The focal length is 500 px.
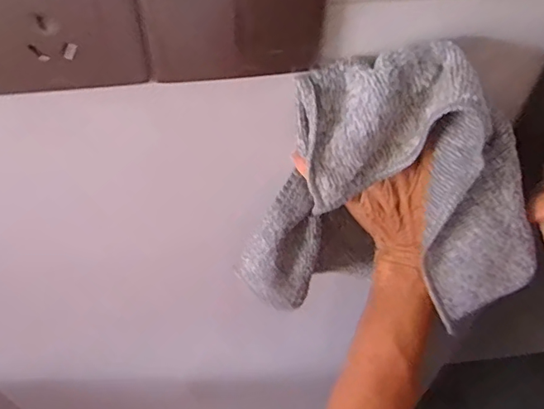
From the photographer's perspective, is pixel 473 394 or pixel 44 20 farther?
pixel 473 394

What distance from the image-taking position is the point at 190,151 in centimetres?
73.0

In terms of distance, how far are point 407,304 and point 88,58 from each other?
0.246 meters

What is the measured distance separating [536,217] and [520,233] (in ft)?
0.054

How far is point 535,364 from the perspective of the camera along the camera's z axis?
1.209m

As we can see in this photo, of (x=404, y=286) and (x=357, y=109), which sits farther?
(x=404, y=286)

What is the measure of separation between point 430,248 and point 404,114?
0.257ft

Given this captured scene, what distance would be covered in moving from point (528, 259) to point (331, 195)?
0.126 meters

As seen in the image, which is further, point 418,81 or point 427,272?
point 427,272

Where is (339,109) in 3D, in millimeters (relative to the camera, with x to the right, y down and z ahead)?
(36, -51, 266)

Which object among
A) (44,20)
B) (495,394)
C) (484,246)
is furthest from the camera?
(495,394)

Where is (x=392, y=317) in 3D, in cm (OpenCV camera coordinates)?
(8.1, 7.5, 34.3)

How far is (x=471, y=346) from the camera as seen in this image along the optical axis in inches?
49.34

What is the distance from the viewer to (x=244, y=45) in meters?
0.240

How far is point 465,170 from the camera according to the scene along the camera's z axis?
0.858 ft

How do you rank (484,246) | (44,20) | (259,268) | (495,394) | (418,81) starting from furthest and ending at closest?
(495,394), (259,268), (484,246), (418,81), (44,20)

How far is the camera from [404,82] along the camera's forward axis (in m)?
0.256

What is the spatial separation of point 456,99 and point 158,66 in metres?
0.145

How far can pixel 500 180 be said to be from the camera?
28.5 cm

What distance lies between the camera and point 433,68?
256mm

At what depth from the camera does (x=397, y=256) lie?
34.9 cm

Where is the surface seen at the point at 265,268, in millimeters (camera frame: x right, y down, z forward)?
(-4, 41, 331)
